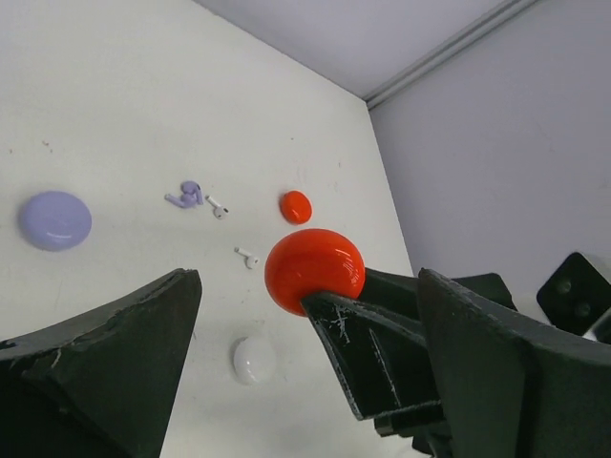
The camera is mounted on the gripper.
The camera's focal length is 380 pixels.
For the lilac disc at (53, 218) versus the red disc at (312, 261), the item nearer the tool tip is the red disc.
